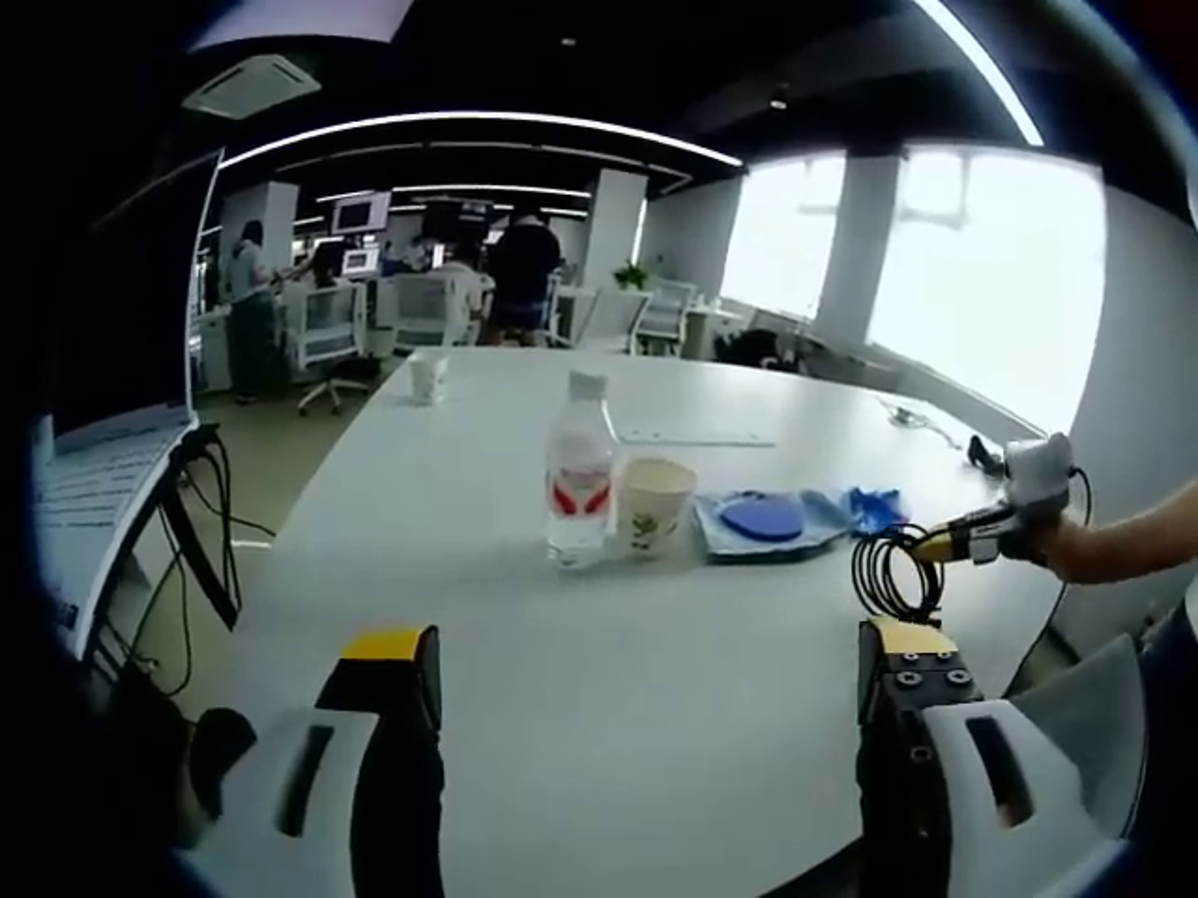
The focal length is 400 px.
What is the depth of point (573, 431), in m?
0.29
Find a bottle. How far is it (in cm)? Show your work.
Pixel: (581, 466)
Edges: (548, 467), (613, 473)
Size in pixels = √((613 − 548)² + (473 − 467)²) = 65 px
True size ≈ 5.1 cm
Distance = focal length × true size / size in pixels = 400 × 5.1 / 65 = 31.4 cm
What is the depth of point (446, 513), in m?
0.38
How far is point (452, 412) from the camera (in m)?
0.61
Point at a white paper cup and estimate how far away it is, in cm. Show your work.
Pixel: (656, 485)
Edges: (632, 556), (664, 461)
Size in pixels = √((664 − 632)² + (556 − 461)²) = 100 px
True size ≈ 9.7 cm
Distance = focal length × true size / size in pixels = 400 × 9.7 / 100 = 38.8 cm
